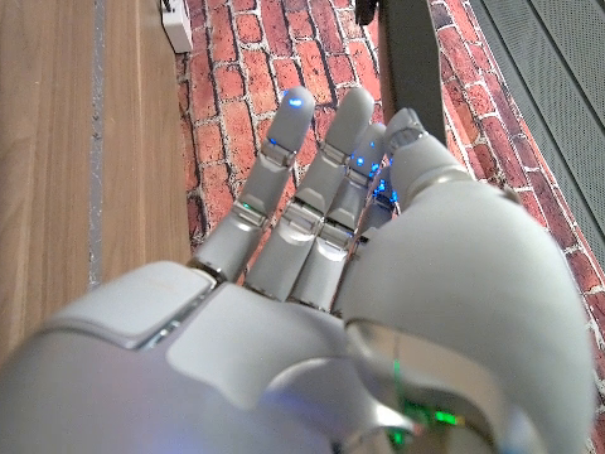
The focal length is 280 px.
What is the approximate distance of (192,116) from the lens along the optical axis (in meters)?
0.675

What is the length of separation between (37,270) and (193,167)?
420mm

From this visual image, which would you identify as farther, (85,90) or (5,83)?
(85,90)

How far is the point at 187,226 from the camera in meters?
0.594

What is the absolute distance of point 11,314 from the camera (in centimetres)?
21.9

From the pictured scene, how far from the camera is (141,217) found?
42.4cm

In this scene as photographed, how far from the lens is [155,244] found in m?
0.446

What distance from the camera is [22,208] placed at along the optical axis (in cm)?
24.5

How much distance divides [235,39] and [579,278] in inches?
36.84

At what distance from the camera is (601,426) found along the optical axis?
1.483 feet

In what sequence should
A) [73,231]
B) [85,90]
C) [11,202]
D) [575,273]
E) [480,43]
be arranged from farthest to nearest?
[480,43], [575,273], [85,90], [73,231], [11,202]

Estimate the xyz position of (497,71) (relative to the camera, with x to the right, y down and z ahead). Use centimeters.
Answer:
(53.3, -39.2, 73.0)

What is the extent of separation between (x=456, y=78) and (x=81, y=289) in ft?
2.785

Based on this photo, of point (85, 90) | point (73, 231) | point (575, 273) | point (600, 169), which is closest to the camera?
point (73, 231)

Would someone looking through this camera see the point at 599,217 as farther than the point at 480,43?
Yes

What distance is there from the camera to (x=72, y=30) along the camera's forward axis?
0.357 metres

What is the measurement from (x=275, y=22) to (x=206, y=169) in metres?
0.416

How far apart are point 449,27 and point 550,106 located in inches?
32.95

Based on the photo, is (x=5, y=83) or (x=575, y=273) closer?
(x=5, y=83)

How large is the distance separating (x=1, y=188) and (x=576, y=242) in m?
0.904

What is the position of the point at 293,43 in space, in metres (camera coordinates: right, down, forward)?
(-0.019, -0.427, 0.730)

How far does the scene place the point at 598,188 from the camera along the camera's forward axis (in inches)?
41.38

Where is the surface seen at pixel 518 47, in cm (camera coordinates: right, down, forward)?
(105.6, -80.7, 129.6)
